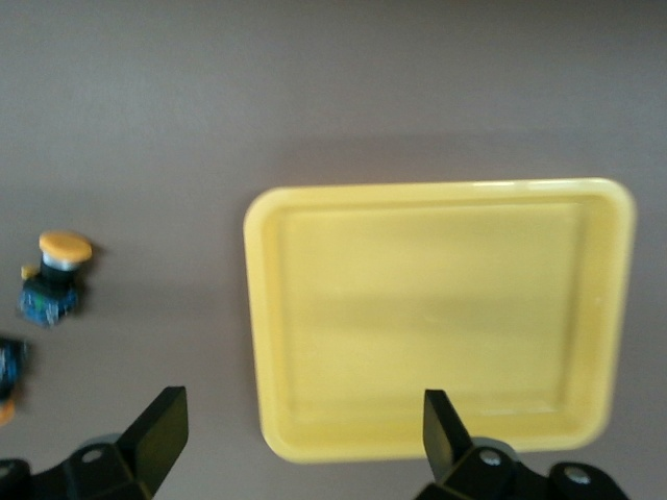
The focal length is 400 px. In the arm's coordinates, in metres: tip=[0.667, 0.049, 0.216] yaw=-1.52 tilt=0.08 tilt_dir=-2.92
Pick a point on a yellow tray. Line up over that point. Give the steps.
Yellow tray: at (438, 313)
Where the gripper would land: (318, 270)
Gap right in the picture ~ 0.113 m
Gap up in the picture ~ -0.045 m
Picture right, in the arm's axes = (cos(yaw), sin(yaw)) = (cos(-1.52), sin(-1.52)) = (0.051, -0.999)
Picture up, in the arm's axes = (-sin(yaw), cos(yaw)) = (0.999, 0.051)
Move = gap right * picture right + gap up * picture up = 0.113 * (0.051, -0.999) + (-0.045) * (0.999, 0.051) = (-0.039, -0.115) m
New position = tip + move = (0.667, 0.049) + (-0.039, -0.115) = (0.628, -0.066) m
Distance to move = sqrt((-0.039)**2 + (-0.115)**2) = 0.121 m
Lined up to begin with (within 0.02 m)? 0.121 >= 0.02, so no
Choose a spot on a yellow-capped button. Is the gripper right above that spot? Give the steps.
Yellow-capped button: at (57, 277)
Where the gripper would land: (318, 270)
Gap right in the picture ~ -0.230 m
Gap up in the picture ~ 0.002 m
Picture right, in the arm's axes = (cos(yaw), sin(yaw)) = (cos(-1.52), sin(-1.52)) = (0.051, -0.999)
Picture up, in the arm's axes = (-sin(yaw), cos(yaw)) = (0.999, 0.051)
Move = gap right * picture right + gap up * picture up = -0.230 * (0.051, -0.999) + 0.002 * (0.999, 0.051) = (-0.010, 0.230) m
New position = tip + move = (0.667, 0.049) + (-0.010, 0.230) = (0.657, 0.279) m
Distance to move = sqrt((-0.010)**2 + 0.230**2) = 0.230 m
Lined up (within 0.02 m)? 0.230 >= 0.02, so no
